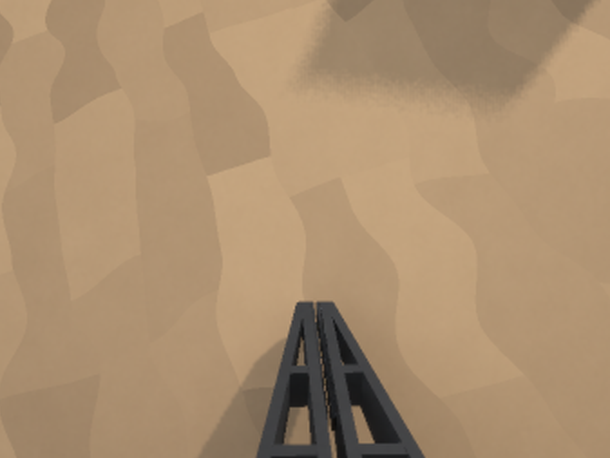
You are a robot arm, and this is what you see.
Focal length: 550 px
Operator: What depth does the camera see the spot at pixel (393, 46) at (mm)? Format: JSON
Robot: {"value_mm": 179}
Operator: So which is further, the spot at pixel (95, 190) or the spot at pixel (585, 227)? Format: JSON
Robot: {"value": "spot at pixel (95, 190)"}
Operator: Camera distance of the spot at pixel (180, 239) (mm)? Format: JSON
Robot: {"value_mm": 157}
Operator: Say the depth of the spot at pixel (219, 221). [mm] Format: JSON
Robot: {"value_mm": 158}
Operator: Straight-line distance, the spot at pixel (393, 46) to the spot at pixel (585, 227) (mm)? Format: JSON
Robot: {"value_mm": 81}
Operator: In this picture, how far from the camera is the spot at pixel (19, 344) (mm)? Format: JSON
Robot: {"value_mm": 148}
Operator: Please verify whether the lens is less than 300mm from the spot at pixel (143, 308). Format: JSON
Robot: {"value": true}
